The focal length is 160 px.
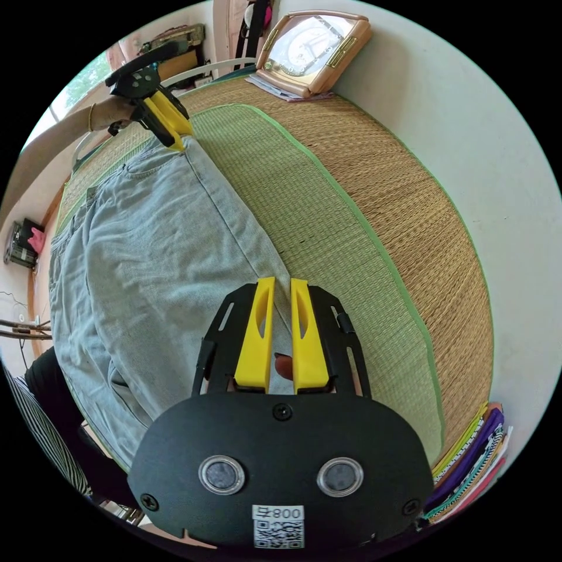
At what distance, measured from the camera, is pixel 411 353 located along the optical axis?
189 mm

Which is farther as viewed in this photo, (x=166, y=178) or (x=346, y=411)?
(x=166, y=178)

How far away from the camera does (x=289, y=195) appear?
20.9cm

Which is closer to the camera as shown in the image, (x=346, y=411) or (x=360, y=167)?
(x=346, y=411)

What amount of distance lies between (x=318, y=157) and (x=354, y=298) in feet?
0.78

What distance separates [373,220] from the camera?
212 mm

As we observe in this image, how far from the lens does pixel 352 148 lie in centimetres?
23.3

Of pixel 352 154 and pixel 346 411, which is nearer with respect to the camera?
pixel 346 411

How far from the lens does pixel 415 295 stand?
0.20 m

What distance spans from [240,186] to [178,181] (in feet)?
0.35

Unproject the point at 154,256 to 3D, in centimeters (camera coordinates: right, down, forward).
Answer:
(-17.9, -3.9, 18.2)

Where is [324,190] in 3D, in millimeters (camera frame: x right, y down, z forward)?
(59, -139, 213)

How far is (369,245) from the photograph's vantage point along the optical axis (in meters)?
0.20

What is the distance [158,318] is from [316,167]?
0.32 meters

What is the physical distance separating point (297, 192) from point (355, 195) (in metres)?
0.09

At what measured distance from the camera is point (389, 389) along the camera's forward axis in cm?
18.0

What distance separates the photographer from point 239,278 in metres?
0.19

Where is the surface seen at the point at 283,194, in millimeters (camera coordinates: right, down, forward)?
(-1, -127, 209)

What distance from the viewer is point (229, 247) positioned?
0.19 m

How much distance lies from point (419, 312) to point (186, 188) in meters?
0.41

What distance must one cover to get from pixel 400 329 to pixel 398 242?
13.1cm
